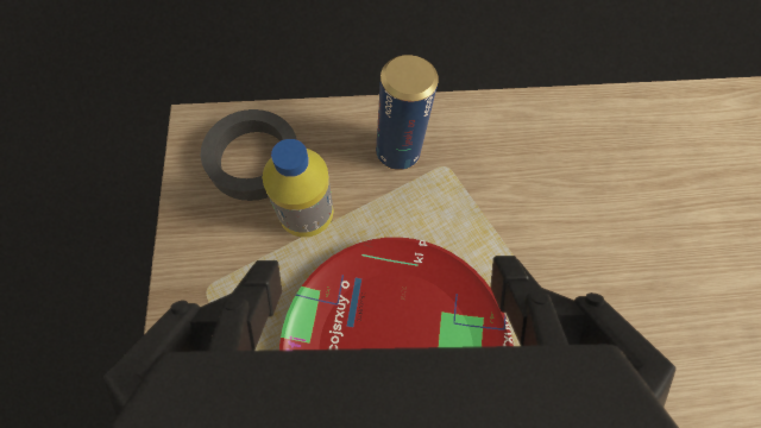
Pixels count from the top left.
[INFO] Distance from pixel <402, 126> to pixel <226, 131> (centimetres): 21
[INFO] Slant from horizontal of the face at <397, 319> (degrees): 0
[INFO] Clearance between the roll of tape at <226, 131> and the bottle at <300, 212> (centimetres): 1
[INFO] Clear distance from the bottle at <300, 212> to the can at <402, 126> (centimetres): 7
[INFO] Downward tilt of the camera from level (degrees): 67
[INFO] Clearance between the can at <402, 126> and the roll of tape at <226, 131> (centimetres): 9
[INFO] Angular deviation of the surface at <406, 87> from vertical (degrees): 89
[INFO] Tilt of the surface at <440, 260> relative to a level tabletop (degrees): 23
